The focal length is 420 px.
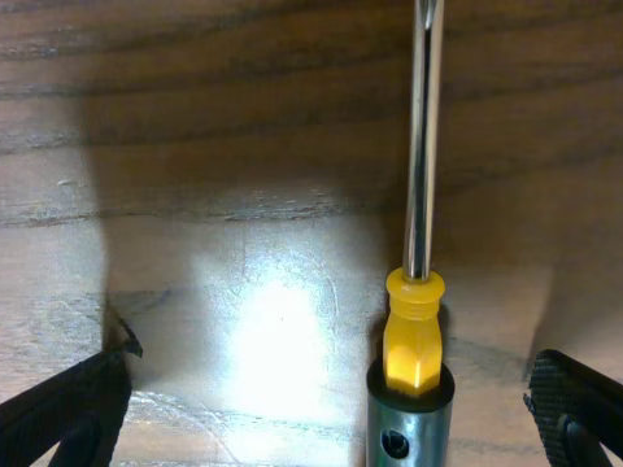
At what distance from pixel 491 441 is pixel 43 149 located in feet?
0.401

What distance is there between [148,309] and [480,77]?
0.079 meters

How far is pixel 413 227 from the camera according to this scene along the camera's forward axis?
0.260 ft

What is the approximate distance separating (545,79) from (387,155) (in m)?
0.029

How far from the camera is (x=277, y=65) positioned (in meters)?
0.069

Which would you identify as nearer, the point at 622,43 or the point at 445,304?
the point at 622,43

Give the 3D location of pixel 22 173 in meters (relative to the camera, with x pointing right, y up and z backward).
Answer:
(-0.053, 0.011, -0.078)

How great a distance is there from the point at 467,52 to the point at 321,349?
67mm

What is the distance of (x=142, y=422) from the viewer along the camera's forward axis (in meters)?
0.106

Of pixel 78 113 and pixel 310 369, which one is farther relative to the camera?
pixel 310 369

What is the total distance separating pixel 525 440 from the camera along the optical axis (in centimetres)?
10.8

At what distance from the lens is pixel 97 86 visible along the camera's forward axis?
7.1cm

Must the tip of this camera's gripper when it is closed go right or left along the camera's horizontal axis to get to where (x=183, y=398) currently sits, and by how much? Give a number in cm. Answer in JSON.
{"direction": "left", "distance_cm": 3.4}

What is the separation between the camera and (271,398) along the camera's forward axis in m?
0.102

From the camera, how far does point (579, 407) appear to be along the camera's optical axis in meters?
0.076

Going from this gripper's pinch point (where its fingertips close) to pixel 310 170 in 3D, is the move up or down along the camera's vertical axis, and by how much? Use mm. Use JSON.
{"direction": "up", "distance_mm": 46}

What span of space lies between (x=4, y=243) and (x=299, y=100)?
6.4 centimetres

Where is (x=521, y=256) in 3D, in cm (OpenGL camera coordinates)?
(4.3, -0.5, -8.4)

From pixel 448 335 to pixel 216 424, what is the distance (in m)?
0.061

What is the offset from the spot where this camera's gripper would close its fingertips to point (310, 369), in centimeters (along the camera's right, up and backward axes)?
(-0.3, 0.3, -0.3)

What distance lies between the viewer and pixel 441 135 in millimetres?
74

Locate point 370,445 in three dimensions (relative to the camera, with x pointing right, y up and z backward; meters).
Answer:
(0.013, -0.046, -0.090)

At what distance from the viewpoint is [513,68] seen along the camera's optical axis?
0.226 ft

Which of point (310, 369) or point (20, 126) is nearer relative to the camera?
point (20, 126)

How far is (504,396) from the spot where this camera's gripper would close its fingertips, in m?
0.045
